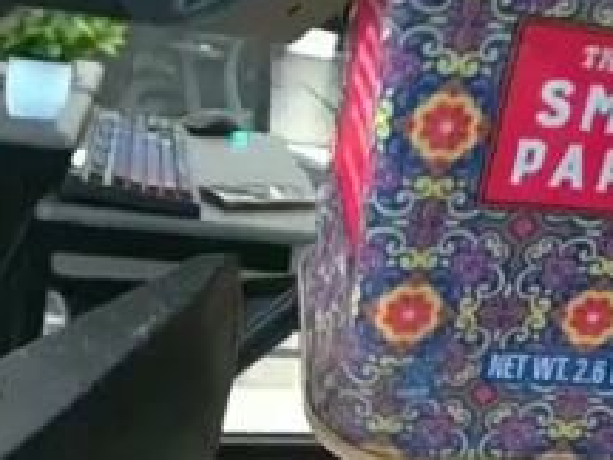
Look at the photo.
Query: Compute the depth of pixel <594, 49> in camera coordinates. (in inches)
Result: Approx. 3 in.
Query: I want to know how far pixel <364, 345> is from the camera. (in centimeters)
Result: Approx. 10 cm.
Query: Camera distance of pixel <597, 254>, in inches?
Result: Approx. 4 in.
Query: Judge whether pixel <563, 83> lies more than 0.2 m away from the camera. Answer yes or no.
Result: No.
